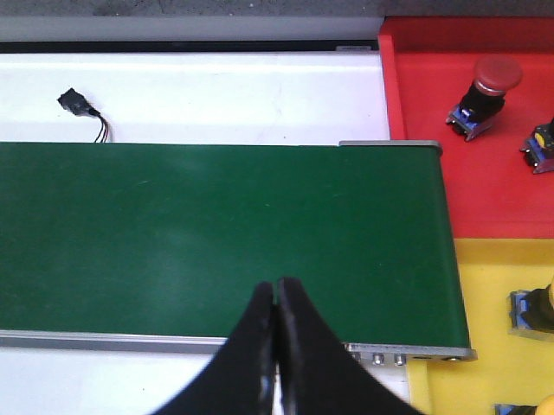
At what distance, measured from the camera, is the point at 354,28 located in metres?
0.45

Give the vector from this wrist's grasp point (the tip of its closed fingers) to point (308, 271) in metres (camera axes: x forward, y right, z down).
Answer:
(0.167, 0.018, 0.018)

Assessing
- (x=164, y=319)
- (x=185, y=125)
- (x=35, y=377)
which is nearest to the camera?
(x=164, y=319)

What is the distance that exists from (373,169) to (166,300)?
17.4 centimetres

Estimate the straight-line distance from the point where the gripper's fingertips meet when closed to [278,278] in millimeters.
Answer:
167

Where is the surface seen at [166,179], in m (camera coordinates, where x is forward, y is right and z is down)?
(0.325, -0.087, -0.015)

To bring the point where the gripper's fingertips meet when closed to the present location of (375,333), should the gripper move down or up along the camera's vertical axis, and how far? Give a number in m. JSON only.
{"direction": "down", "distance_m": 0.051}

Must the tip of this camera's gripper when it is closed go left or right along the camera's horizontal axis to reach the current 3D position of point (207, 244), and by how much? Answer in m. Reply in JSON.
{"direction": "left", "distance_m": 0.052}

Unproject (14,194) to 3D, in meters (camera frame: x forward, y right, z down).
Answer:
(0.328, -0.204, -0.003)

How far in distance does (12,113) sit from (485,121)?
1.534 feet

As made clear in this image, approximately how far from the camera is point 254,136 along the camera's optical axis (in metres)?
0.42

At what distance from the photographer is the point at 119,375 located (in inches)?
12.71

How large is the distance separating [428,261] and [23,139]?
1.308 ft

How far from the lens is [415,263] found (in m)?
0.28

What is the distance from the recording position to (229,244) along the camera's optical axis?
297 millimetres

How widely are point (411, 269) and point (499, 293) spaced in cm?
10.0

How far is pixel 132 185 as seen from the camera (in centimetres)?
32.5

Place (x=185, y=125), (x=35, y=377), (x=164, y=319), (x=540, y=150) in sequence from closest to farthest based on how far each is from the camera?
(x=164, y=319), (x=35, y=377), (x=540, y=150), (x=185, y=125)

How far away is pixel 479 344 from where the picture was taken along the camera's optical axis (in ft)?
1.03

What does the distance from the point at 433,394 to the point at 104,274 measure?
245 millimetres

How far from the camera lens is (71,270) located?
29.7 centimetres

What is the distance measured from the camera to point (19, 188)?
12.99 inches

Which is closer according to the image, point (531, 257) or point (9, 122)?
point (531, 257)

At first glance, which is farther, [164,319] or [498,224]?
[498,224]

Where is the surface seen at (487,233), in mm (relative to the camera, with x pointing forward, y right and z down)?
(324, 158, 26)

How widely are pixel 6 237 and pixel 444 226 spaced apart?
31.3cm
